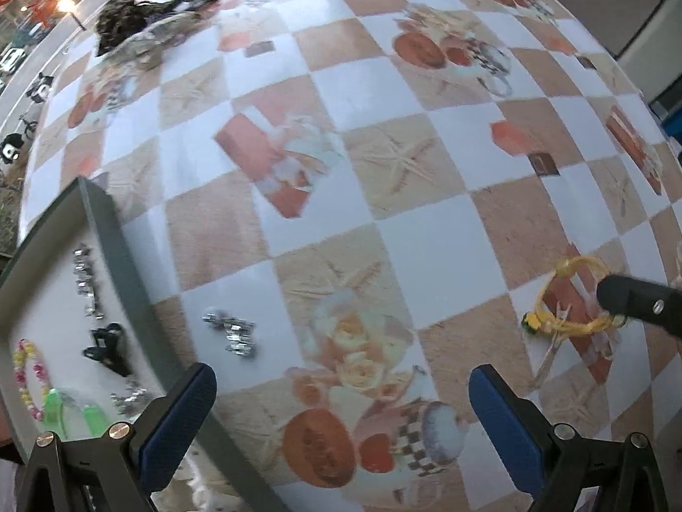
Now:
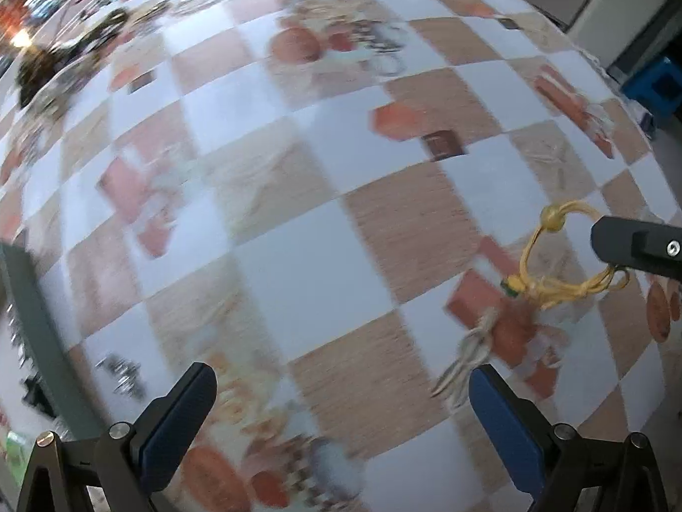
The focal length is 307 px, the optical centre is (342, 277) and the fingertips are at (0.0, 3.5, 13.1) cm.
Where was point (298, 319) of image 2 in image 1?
[431, 292]
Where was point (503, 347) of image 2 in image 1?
[576, 336]
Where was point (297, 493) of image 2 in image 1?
[403, 456]
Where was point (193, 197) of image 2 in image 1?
[332, 167]
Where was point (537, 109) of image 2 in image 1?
[607, 144]
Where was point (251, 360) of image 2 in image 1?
[384, 325]
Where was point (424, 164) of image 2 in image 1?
[529, 178]
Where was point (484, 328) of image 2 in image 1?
[566, 319]
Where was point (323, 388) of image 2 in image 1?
[444, 356]
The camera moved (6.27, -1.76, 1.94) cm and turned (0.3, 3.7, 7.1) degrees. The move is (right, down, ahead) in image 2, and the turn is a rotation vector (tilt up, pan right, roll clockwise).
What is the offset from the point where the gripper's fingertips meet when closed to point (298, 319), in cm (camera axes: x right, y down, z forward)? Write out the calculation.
Same point in image 1: (431, 292)
Lens distortion: small
Without the rotation = (431, 292) rotated by (-0.3, -3.7, -7.1) degrees = (411, 284)
Disparity in x = 411 − 298 = 113 px
Pixels from centre = 411 − 342 = 69 px
Depth = (focal length × move right − pixels from centre × move ahead) / disparity = (307 × 6.27 − 69 × 1.94) / 113 = (1924.89 − 133.86) / 113 = 1791.03 / 113 = 15.8 cm
Right of the camera = (x − centre x) × depth / focal length = (298 − 342) × 15.8 / 307 = -2.3 cm
Down from the camera = (y − centre y) × depth / focal length = (319 − 277) × 15.8 / 307 = 2.2 cm
Offset = (right, down, depth) − fingertips = (-2.3, 2.2, 15.8) − (0.0, 3.5, 13.1) = (-2.3, -1.3, 2.7) cm
Would the fingertips close on that exact spot? no
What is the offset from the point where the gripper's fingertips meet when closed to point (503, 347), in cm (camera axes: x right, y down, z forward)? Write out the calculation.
Same point in image 1: (576, 336)
Lens distortion: too large to triangulate
Estimated depth ≈ 15.2 cm
Right of the camera ≈ 9.0 cm
Down from the camera ≈ 3.9 cm
Offset = (right, down, depth) − fingertips = (9.0, 3.9, 15.2) − (0.0, 3.5, 13.1) = (9.0, 0.4, 2.1) cm
Would the fingertips close on that exact spot? no
